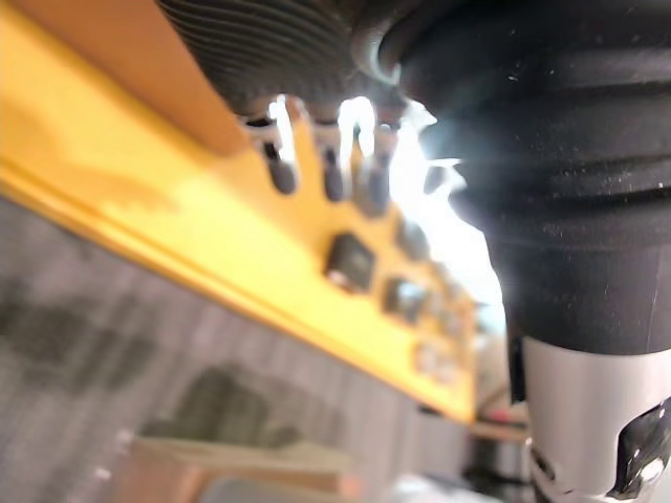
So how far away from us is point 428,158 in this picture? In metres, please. Around 0.071 meters.
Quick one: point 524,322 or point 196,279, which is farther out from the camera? Point 196,279.
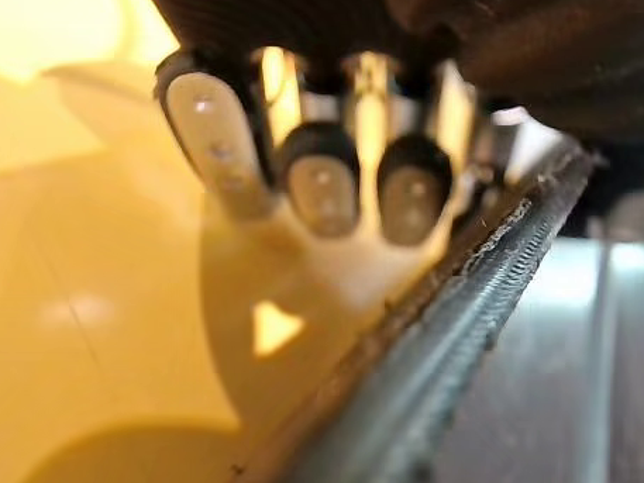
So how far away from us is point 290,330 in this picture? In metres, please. Around 0.112 meters.
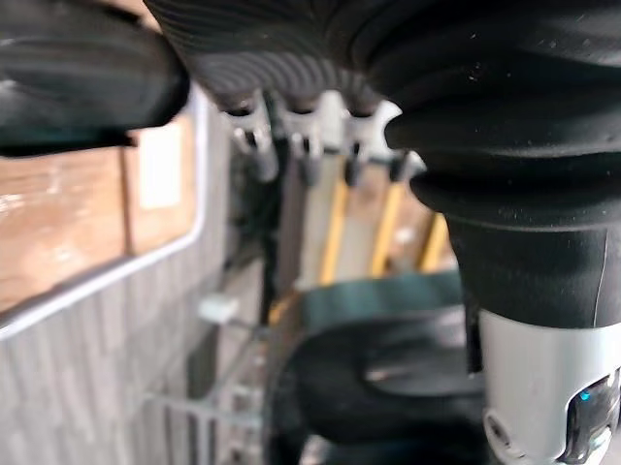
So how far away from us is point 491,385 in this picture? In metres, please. Around 0.088 meters.
